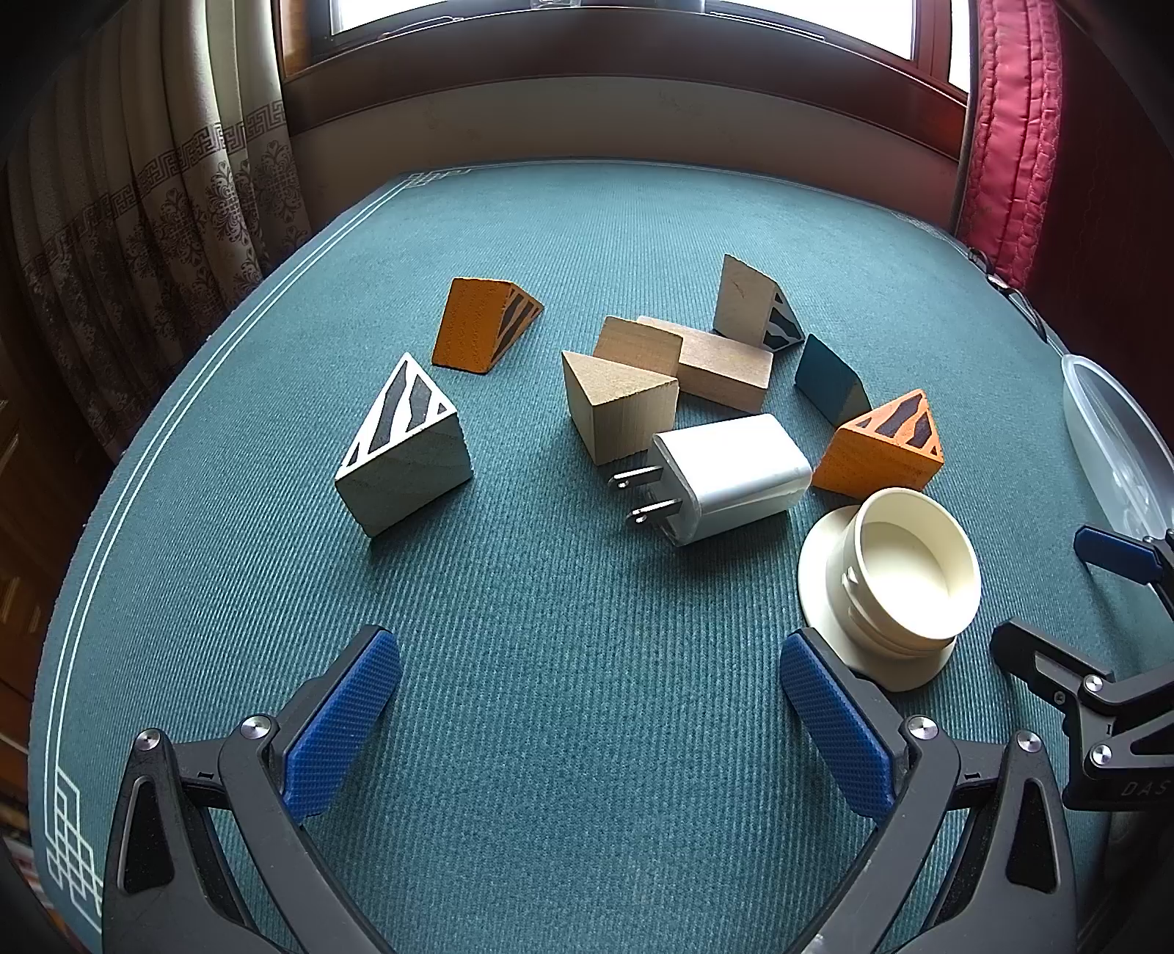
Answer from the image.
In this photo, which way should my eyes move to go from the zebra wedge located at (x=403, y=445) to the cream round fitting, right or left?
right
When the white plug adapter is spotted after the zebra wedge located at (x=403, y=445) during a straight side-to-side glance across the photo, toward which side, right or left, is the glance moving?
right
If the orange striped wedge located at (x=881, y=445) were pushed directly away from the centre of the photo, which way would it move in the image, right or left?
right
